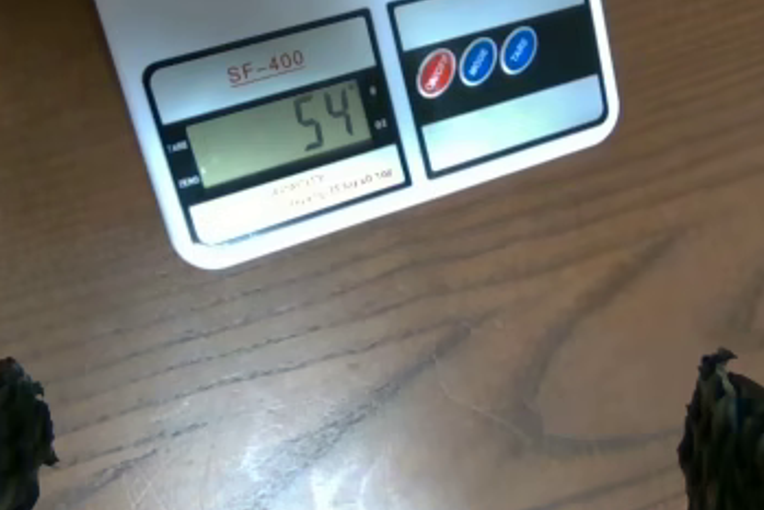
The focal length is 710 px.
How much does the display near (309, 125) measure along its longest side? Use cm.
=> 5.0 centimetres
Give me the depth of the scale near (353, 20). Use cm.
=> 20.9 centimetres
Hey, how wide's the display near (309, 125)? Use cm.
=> 1.8 centimetres
